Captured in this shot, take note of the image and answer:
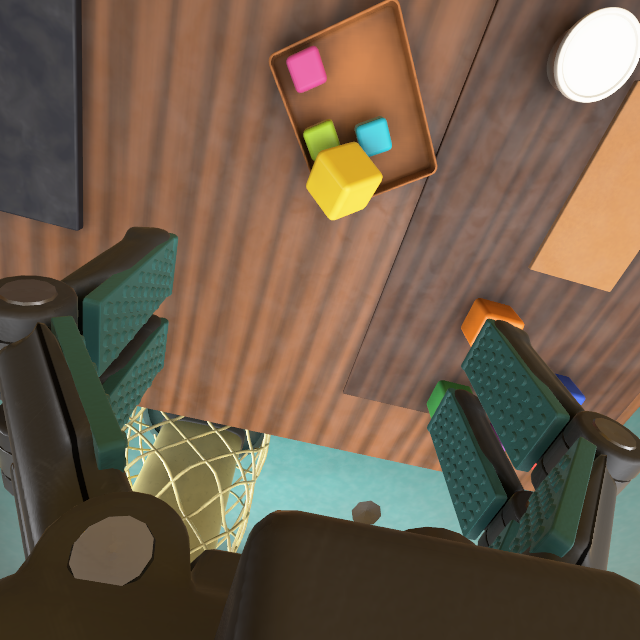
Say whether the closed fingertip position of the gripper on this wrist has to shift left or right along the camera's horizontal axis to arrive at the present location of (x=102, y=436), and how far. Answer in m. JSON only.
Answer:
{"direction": "left", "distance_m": 0.029}

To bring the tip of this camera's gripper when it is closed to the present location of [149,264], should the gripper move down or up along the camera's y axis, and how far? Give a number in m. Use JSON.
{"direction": "up", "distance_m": 0.025}

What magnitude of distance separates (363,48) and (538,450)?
21.37 inches

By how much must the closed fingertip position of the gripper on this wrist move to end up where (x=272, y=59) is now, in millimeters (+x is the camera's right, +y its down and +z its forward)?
(-56, -322, 355)

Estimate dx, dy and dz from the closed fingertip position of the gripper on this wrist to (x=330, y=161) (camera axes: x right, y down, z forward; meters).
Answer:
(0.013, -0.197, 0.348)

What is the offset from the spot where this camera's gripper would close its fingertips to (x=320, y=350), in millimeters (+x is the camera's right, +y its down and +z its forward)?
(2, 44, 591)

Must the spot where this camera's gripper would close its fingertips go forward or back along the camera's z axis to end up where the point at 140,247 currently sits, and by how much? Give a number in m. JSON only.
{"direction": "back", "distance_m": 0.029}

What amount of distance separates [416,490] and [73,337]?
217.1cm

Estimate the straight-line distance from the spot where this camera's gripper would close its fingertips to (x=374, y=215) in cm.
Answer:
50.6

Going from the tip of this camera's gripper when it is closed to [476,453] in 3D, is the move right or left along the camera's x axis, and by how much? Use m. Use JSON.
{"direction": "right", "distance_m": 0.047}

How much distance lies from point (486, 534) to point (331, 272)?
55.4 centimetres

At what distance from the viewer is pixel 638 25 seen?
444 millimetres

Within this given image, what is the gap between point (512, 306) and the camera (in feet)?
2.19

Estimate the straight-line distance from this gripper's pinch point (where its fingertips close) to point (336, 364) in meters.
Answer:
0.61

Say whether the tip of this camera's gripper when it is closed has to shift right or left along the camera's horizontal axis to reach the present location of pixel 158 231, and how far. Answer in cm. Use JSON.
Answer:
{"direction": "left", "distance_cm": 4.5}

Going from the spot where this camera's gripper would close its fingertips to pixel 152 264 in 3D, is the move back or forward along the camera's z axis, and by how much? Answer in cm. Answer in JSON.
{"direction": "back", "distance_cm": 2.8}

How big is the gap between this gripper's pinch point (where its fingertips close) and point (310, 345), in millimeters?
587

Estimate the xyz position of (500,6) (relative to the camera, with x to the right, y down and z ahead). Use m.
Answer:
(0.210, -0.364, 0.476)

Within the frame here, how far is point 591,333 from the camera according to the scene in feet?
2.26

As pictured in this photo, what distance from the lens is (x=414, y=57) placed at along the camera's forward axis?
509 mm
